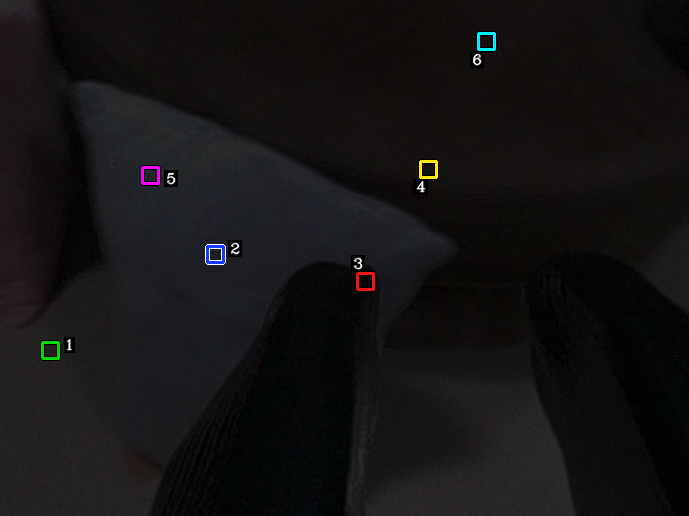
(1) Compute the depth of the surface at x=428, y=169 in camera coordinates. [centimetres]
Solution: Somewhere near 56.9 cm.
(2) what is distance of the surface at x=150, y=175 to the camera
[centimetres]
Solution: 52.6 cm, roughly.
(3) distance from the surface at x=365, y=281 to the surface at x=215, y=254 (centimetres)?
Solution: Looks like 42.4 cm.
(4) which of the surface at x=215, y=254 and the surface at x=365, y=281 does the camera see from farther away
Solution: The farther one is the surface at x=215, y=254.
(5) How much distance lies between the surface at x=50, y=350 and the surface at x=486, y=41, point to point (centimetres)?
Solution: Roughly 57.2 cm.
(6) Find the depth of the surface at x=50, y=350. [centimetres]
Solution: Around 87.3 cm.
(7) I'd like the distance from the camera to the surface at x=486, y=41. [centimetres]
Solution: About 59.8 cm.
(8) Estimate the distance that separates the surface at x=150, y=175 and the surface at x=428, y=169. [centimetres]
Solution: The distance is about 19.4 cm.
